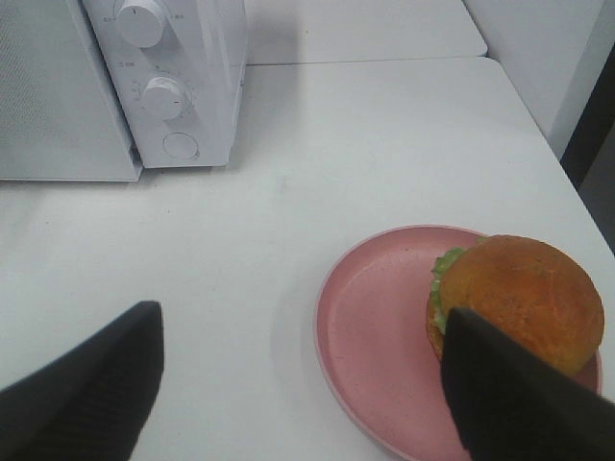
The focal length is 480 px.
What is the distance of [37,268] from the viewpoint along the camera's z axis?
1.487 ft

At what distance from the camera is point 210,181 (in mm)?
528

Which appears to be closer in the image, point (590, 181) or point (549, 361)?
point (549, 361)

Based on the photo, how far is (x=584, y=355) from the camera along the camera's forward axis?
0.29 m

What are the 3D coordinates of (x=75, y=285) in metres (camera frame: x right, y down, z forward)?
(-0.210, 0.066, 0.438)

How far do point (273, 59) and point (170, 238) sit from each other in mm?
356

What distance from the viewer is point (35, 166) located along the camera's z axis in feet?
1.67

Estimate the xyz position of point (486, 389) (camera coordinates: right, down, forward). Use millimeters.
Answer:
(36, 36, 99)

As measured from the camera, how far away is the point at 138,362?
10.1 cm

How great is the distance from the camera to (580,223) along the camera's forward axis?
47.2 cm

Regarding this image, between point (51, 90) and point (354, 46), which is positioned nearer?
point (51, 90)

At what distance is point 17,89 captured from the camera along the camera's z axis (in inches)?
17.32

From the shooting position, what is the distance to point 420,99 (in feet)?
2.05

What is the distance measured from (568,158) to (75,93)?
55.2 centimetres

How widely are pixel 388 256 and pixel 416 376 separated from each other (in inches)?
4.34

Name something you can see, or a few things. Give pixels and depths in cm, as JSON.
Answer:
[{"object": "burger", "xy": [523, 298], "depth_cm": 30.0}, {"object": "round pink plate", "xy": [375, 335], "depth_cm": 38.9}]

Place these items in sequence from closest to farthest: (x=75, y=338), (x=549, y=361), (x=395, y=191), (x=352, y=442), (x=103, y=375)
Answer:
(x=103, y=375) < (x=549, y=361) < (x=352, y=442) < (x=75, y=338) < (x=395, y=191)

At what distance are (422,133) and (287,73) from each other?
0.22 meters
